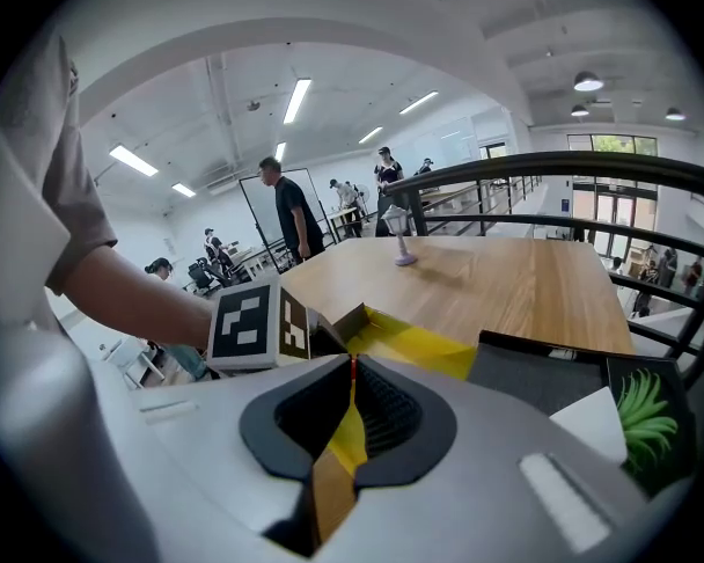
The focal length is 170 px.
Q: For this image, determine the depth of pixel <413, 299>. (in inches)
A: 15.6 inches
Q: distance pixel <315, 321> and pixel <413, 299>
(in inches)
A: 9.9 inches
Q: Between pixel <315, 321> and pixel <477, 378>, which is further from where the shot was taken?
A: pixel <315, 321>
